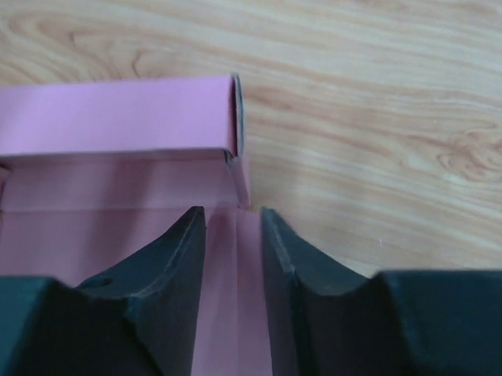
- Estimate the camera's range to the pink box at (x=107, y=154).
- 3.7 inches
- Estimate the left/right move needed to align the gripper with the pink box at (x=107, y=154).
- left by 1.1 inches
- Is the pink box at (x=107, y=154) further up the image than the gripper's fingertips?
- yes
